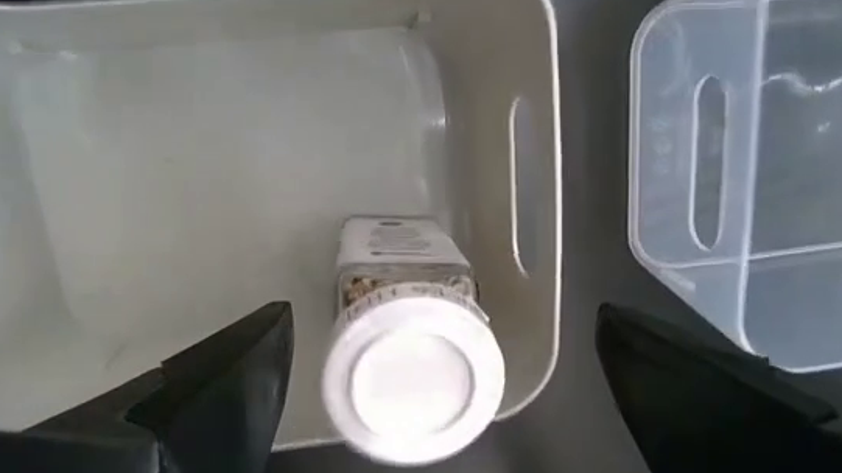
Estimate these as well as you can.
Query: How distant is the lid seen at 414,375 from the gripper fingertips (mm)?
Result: 15
